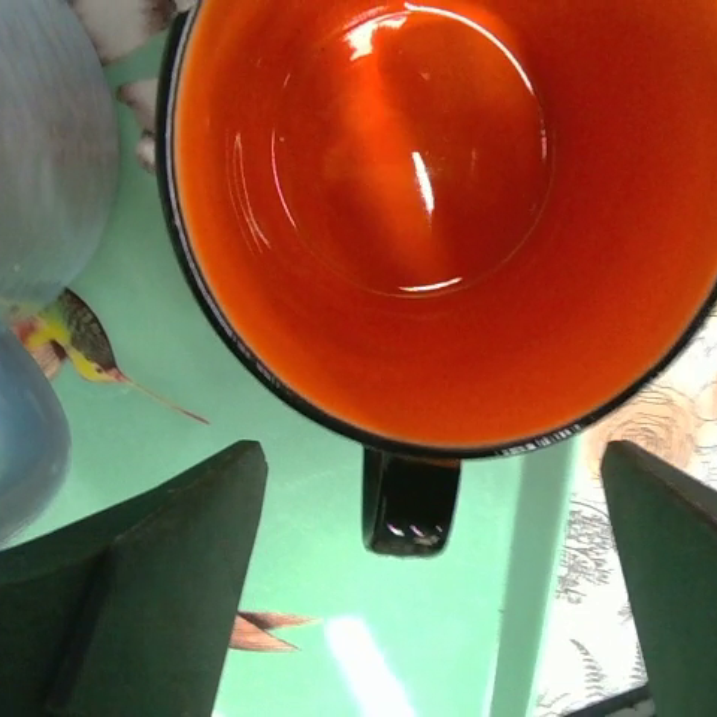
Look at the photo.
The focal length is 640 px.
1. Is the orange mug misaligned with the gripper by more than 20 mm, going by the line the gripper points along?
Yes.
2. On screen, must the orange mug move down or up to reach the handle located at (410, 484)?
down
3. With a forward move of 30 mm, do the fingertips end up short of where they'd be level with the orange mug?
Yes.
